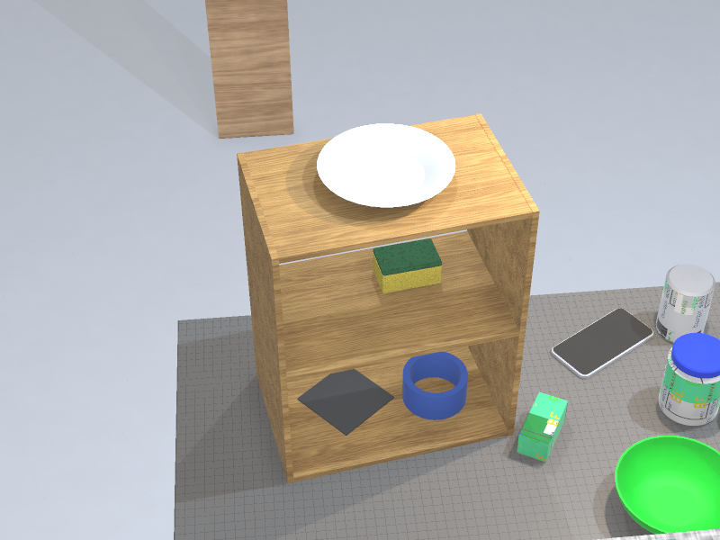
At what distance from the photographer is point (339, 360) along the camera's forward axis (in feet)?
5.310

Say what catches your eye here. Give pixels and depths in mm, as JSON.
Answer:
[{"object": "sponge", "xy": [407, 265], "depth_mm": 1697}, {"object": "plate", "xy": [386, 165], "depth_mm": 1586}]

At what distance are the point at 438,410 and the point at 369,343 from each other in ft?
0.708

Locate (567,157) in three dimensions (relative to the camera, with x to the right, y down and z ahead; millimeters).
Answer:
(636, -344, 3791)

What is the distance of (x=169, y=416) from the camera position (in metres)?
3.020

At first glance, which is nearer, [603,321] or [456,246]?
[456,246]

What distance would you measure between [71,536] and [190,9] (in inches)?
90.59

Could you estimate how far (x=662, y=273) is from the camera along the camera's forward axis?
3396mm

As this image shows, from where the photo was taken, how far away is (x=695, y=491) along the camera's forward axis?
1.716 m

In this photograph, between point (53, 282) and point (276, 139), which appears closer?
point (53, 282)

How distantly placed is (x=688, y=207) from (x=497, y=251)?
81.64 inches

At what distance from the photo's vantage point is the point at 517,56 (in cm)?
422.2

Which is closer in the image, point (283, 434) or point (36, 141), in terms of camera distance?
point (283, 434)

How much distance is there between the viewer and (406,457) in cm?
177.0

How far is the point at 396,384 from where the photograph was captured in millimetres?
1865

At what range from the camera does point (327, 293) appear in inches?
67.47

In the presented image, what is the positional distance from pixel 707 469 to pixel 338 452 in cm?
51.7

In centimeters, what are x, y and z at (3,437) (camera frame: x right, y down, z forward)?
(-85.8, 40.3, 297.1)
